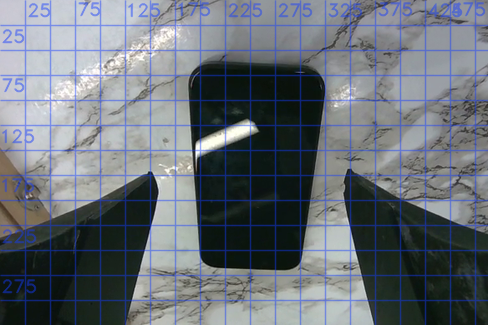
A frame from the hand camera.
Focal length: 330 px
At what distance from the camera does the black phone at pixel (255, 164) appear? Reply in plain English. The depth is 0.194 m.
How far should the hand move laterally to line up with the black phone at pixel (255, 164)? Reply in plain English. Approximately 0.002 m right.
